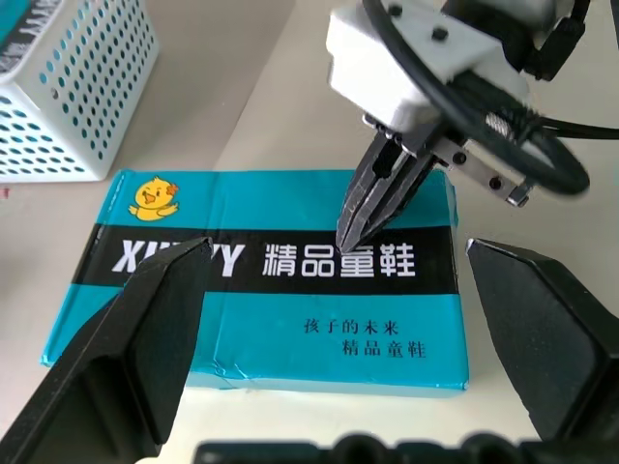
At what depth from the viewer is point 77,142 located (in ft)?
1.060

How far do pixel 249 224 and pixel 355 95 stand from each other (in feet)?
0.375

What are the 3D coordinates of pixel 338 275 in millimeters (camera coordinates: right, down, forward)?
(16, 22, 205)

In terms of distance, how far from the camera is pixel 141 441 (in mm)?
69

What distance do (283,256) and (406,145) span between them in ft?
0.305

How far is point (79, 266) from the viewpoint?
22.7 centimetres

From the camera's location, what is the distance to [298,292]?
20.3 centimetres

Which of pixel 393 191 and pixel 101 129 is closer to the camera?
pixel 393 191

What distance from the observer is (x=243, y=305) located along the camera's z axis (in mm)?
203

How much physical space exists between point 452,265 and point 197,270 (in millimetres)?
149

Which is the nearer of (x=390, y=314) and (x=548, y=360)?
(x=548, y=360)

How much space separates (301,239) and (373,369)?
8.1 cm

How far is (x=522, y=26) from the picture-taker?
16.3 centimetres

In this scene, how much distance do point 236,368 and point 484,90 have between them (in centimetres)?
16.2

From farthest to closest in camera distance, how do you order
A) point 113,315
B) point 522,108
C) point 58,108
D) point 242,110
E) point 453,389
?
1. point 242,110
2. point 58,108
3. point 453,389
4. point 522,108
5. point 113,315

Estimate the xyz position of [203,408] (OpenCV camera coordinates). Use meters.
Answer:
(-0.064, 0.107, 0.230)

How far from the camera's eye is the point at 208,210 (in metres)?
0.236

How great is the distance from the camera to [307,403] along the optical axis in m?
0.218

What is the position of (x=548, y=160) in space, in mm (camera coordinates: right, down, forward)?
(75, -23, 118)

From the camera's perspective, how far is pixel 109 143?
36.1 cm

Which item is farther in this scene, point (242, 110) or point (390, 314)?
point (242, 110)

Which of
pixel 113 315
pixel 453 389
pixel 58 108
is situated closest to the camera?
pixel 113 315

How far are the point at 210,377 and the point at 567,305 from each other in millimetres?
176
